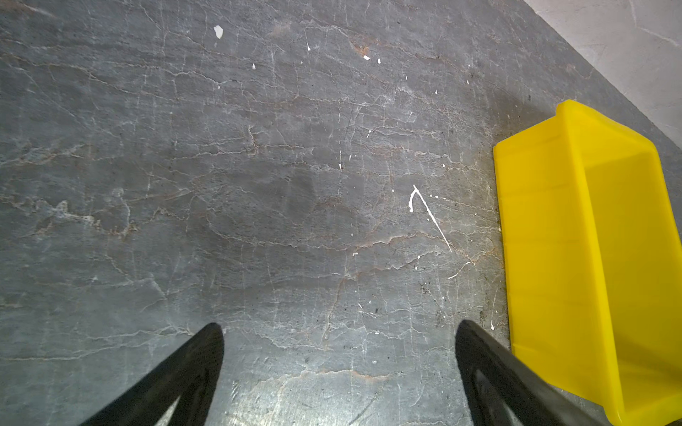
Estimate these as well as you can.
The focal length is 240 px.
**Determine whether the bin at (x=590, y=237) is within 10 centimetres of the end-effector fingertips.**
no

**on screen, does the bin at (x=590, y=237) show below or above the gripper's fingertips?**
above

